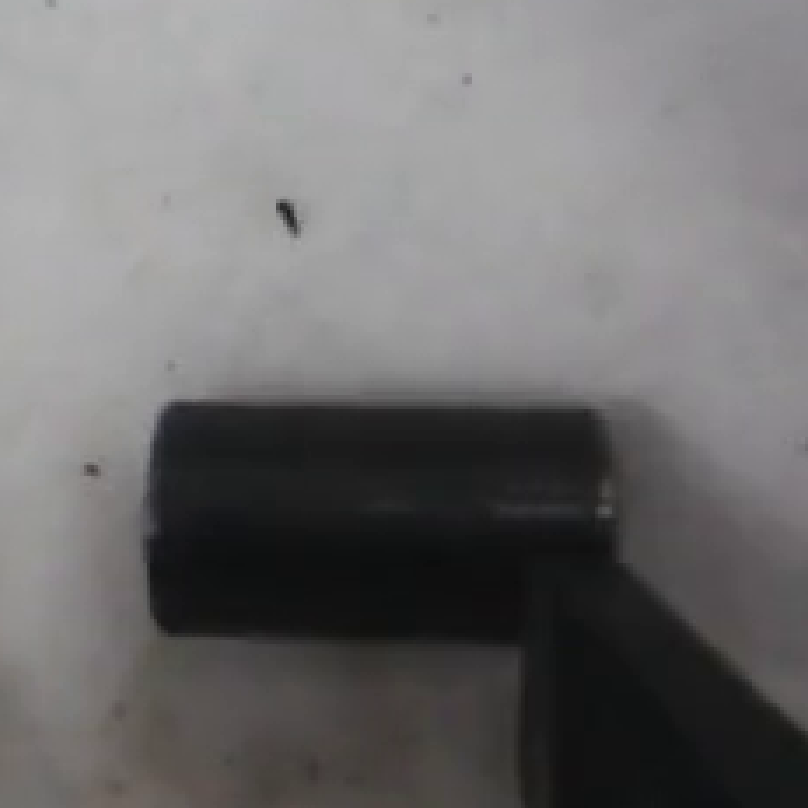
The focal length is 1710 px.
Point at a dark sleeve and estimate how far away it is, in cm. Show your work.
Position in the image: (386, 512)
Edges: (148, 522), (613, 522)
Span in the image = 613 - 148 = 465 px
Actual span ~ 3.3 cm
Distance from the camera = focal length * actual span / span in the image = 1710 * 3.3 / 465 = 12.1 cm
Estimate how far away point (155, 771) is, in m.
0.144
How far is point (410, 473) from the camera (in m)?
0.122
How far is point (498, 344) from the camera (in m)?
0.134
